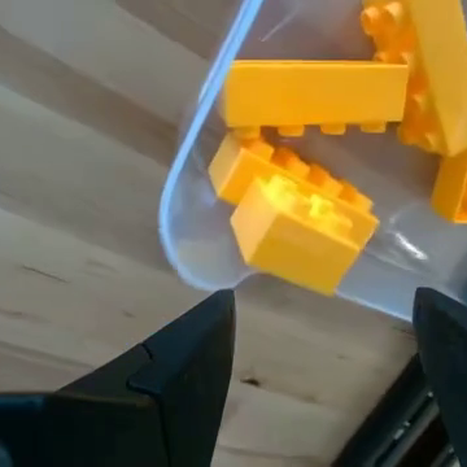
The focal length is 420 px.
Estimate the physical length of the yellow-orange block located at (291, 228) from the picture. 45mm
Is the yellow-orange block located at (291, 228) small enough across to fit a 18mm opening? No
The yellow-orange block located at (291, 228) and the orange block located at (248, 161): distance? 29mm
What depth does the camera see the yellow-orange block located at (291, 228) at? 135mm
